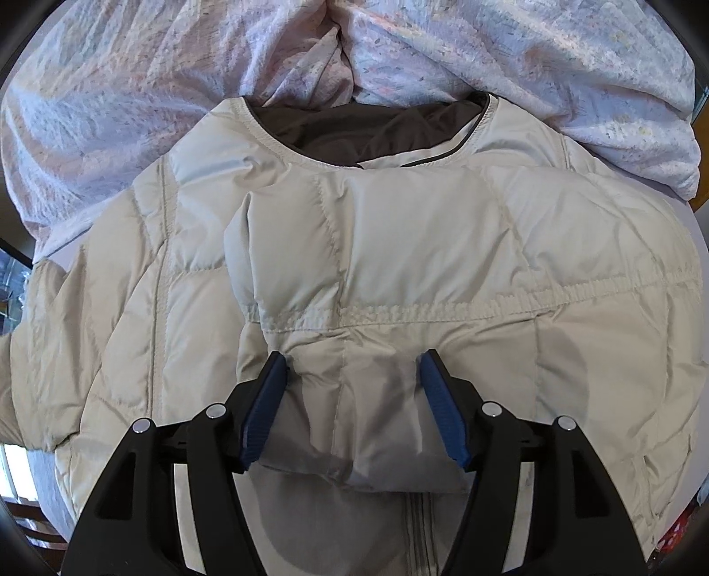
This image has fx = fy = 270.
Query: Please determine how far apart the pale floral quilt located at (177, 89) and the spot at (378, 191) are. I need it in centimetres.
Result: I get 18.8 centimetres.
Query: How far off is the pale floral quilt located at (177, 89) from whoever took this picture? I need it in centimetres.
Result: It's about 13.9 centimetres away.
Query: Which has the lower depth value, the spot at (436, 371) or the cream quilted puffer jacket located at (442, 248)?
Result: Pretty sure it's the spot at (436, 371).
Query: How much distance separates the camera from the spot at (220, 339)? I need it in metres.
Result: 0.130 metres or so.
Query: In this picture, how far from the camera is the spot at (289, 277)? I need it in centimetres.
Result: I'd say 11.7 centimetres.
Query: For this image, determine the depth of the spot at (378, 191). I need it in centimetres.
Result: Maybe 12.9 centimetres.
